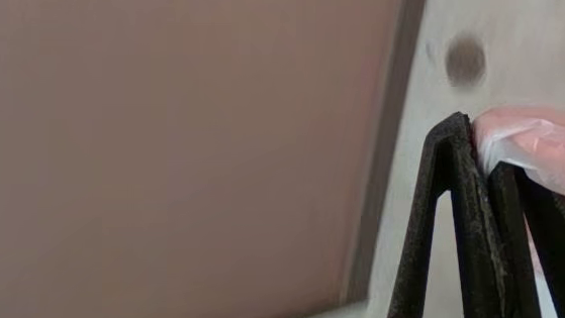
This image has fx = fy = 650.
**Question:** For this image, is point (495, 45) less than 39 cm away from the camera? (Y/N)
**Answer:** N.

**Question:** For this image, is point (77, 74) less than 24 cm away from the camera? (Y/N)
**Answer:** N.

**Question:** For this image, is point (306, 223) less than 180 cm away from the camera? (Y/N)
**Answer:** Y.

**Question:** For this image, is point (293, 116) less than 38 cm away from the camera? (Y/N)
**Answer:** N.

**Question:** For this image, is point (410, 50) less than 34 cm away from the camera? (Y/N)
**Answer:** N.

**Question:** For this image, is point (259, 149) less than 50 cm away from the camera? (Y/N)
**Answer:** N.

